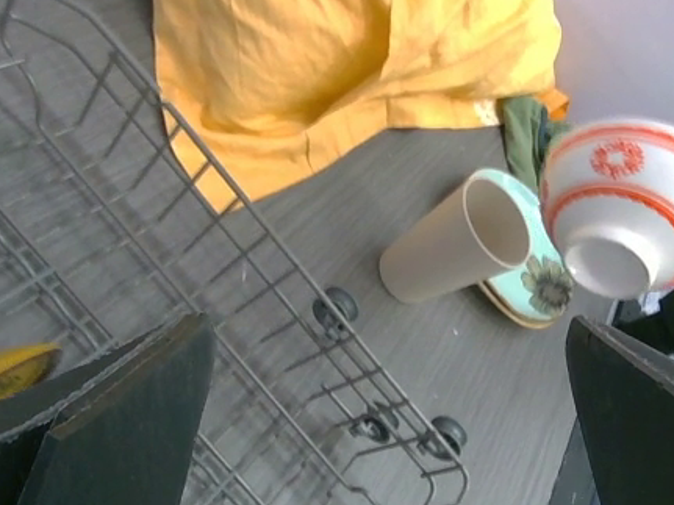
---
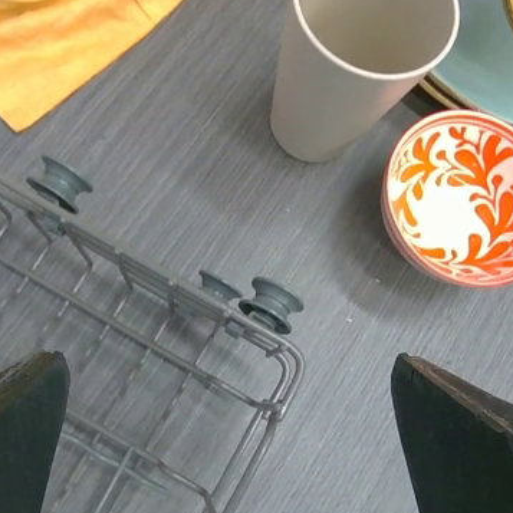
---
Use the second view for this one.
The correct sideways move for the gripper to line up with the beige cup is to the right.
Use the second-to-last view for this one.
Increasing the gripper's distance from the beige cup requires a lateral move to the left.
